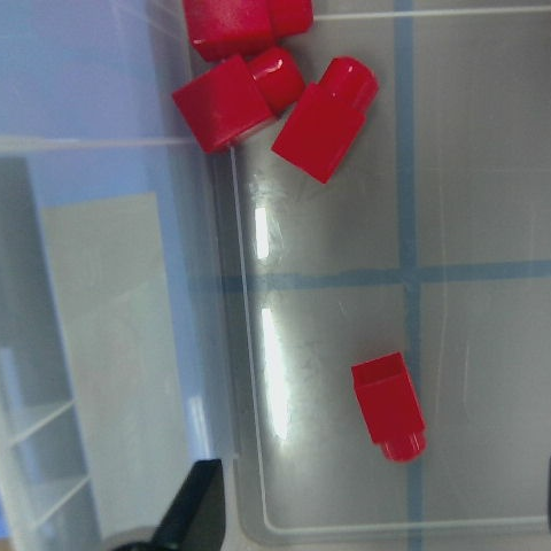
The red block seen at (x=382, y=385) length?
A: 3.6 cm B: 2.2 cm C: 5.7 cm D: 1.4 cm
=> C
